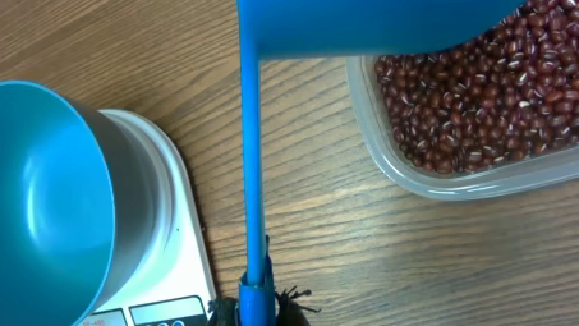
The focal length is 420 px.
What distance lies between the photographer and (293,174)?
30.5cm

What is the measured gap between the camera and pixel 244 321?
0.233 ft

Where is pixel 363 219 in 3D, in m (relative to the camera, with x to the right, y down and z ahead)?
(0.051, 0.039, 0.289)

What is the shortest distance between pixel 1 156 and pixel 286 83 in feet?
0.731

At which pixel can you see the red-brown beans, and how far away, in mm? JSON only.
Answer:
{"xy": [531, 69], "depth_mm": 213}

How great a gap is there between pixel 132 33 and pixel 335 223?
9.14 inches

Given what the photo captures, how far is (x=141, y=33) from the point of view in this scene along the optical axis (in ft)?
1.136

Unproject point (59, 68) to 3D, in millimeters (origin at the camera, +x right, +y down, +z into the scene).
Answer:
(-213, -87, 373)

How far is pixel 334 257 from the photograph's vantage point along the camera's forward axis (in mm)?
295

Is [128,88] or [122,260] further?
[128,88]

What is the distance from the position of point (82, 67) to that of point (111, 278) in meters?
0.217

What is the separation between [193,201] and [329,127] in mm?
117

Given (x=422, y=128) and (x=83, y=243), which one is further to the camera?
(x=83, y=243)

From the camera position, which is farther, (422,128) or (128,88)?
(128,88)

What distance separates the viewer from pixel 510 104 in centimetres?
21.3

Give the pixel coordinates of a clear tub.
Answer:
[479,184]

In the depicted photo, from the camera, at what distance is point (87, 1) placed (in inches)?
14.35

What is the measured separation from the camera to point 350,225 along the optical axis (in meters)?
0.292

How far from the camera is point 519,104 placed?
0.212 metres
